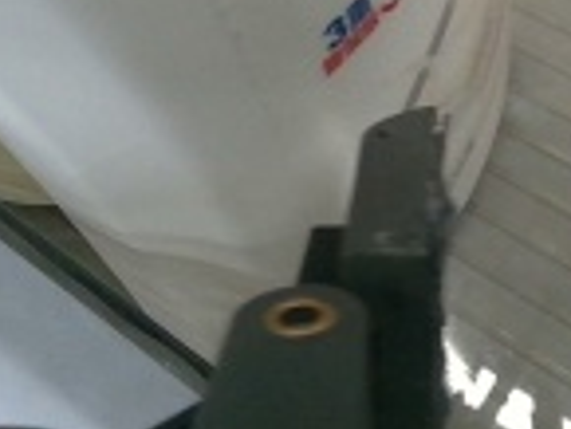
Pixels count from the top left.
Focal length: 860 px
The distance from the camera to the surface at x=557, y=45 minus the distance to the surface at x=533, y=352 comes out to 2.6 cm.
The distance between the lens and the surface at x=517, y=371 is 16.5 cm.
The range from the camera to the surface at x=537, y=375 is 16.4 cm.
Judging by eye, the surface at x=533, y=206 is 17.7 cm from the camera.
